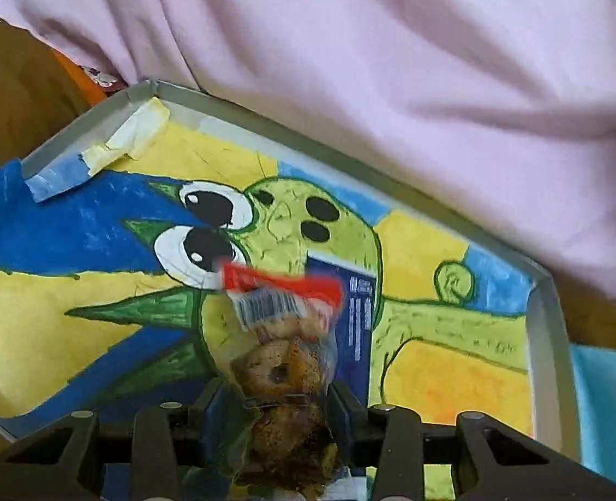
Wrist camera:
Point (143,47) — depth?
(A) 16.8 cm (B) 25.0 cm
B
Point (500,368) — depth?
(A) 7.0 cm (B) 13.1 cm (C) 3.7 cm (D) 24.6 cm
D
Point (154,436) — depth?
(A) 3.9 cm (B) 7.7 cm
B
